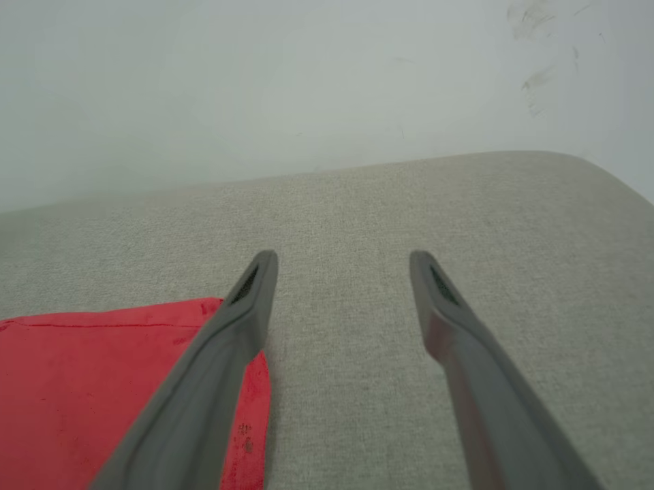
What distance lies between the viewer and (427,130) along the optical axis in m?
0.53

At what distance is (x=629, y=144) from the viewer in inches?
21.27

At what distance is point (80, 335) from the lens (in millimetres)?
226

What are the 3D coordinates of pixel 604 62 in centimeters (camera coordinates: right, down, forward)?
(41.0, -27.0, 45.9)

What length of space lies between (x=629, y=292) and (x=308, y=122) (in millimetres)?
451

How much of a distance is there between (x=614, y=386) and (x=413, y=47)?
18.00 inches

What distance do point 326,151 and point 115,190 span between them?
1.264 feet

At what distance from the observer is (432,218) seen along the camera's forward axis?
28.1 cm

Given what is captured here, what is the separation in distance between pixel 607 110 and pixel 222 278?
2.075ft

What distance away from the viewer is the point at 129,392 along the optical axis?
0.19 metres

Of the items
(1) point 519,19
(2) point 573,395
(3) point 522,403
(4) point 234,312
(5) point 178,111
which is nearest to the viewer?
(3) point 522,403

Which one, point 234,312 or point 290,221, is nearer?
point 234,312

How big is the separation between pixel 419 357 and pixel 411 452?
0.163 feet

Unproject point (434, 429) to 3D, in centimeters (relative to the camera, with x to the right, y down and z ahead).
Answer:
(5.3, 9.1, 16.1)

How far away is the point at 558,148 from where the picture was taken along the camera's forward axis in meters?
0.55

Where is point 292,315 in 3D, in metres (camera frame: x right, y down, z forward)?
(-0.022, 0.046, 0.220)

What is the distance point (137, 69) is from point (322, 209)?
0.38 metres

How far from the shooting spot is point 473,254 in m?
0.24

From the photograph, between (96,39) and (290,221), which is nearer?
(290,221)

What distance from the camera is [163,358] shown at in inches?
7.88

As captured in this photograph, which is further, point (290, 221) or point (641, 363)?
point (290, 221)

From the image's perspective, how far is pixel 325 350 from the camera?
198mm

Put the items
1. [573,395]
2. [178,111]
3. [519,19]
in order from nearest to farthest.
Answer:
[573,395], [519,19], [178,111]
